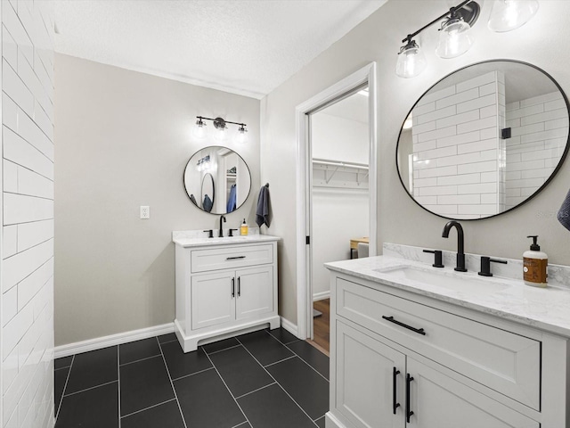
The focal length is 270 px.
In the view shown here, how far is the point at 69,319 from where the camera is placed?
2311 millimetres

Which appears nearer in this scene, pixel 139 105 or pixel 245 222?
pixel 139 105

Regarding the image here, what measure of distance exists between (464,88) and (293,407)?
2.00 meters

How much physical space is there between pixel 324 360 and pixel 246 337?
791 mm

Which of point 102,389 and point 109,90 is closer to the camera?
point 102,389

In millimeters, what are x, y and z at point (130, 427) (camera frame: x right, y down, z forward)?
(-855, 1180, 1512)

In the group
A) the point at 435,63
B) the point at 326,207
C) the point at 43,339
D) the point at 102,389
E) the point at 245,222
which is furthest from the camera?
the point at 326,207

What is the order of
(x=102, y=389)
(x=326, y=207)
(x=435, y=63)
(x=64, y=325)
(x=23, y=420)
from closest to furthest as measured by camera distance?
1. (x=23, y=420)
2. (x=435, y=63)
3. (x=102, y=389)
4. (x=64, y=325)
5. (x=326, y=207)

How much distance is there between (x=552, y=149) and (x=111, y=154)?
2.98 m

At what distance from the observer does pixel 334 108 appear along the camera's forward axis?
349 centimetres

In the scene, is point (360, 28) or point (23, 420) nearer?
point (23, 420)

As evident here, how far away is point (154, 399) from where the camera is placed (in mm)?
1730

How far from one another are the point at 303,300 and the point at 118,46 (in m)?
2.67

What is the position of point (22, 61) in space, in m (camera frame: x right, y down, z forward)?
(-0.87, -0.51, 0.91)

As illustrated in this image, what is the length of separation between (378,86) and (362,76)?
0.58 feet

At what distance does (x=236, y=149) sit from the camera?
3.07 metres

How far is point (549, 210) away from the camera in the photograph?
43.7 inches

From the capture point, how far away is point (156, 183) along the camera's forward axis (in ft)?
8.71

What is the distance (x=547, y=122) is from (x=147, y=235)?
288 centimetres

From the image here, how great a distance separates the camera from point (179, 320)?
2592 mm

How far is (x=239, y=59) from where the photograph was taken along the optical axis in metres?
2.43

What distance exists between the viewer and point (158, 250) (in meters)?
2.67

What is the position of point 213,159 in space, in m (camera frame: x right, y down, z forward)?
(-0.77, -0.59, 2.94)
